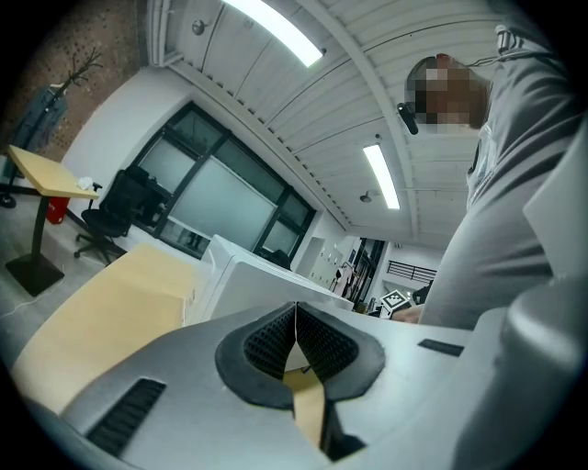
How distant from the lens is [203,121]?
188.4 cm

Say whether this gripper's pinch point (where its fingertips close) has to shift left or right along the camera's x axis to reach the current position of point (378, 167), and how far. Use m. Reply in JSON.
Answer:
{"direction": "right", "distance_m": 1.056}

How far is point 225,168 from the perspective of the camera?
7.585ft

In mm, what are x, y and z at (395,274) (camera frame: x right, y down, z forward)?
(5045, 1998, 5995)

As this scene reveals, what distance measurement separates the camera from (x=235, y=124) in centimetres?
196.5

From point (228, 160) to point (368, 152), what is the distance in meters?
2.445

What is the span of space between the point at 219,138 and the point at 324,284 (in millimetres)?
3874

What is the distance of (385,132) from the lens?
136.9 centimetres

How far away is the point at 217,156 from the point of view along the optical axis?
223.7 cm

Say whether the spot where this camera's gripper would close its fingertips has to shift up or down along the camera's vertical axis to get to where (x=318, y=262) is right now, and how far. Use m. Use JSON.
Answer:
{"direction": "down", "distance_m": 0.567}

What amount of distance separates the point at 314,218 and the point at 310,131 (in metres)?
2.126

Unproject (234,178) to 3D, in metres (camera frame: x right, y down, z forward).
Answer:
(-1.183, -1.094, 2.466)

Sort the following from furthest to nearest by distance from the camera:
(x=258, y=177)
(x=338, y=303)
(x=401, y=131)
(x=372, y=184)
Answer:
(x=258, y=177) → (x=372, y=184) → (x=401, y=131) → (x=338, y=303)

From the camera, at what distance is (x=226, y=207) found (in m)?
2.452

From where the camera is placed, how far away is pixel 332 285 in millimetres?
3929

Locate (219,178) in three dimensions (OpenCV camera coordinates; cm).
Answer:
(-141.8, -104.4, 228.5)

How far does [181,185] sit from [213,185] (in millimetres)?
566

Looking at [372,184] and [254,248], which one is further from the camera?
[254,248]

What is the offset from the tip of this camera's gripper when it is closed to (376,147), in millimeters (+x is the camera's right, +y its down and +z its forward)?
(911, -1052, 1189)

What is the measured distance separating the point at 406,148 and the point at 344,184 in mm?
1503

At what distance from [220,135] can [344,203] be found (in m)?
3.181

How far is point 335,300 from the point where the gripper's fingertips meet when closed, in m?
0.315

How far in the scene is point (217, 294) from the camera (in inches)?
7.24

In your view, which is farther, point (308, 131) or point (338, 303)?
point (308, 131)

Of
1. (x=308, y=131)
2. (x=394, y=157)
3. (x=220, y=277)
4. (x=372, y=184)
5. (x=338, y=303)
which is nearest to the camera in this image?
(x=220, y=277)

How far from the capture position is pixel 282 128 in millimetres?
2088

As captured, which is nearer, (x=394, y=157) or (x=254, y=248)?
(x=394, y=157)
